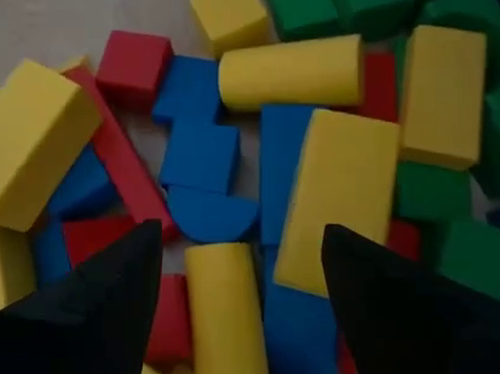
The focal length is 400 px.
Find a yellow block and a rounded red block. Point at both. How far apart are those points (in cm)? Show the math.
Yellow block: at (447, 50), depth ≈ 16.7 cm
Rounded red block: at (170, 345), depth ≈ 14.6 cm
Offset in the image plane ≈ 16.5 cm
Depth offset = 16.7 - 14.6 = 2.1 cm
Straight-line distance = √(offset in the image plane² + depth offset²) = √(16.5² + 2.1²) = 16.6 cm
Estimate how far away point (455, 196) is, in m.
0.162
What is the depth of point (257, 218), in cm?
16.1
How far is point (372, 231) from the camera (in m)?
0.125
